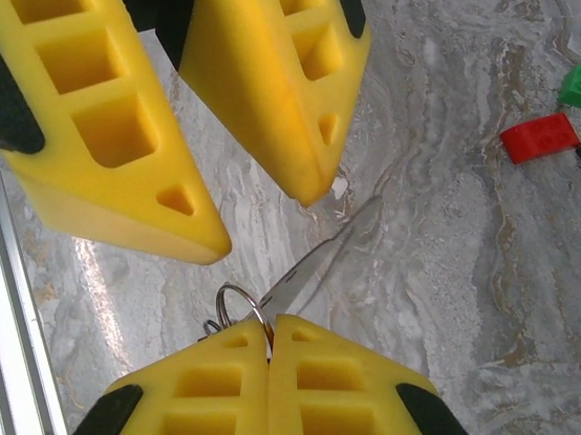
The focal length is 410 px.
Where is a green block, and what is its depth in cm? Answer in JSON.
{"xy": [580, 84], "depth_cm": 37.9}
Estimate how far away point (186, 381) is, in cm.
6.9
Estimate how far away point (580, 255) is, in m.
0.350
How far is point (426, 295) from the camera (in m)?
0.346
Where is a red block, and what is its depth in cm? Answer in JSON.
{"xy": [542, 136], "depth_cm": 36.6}
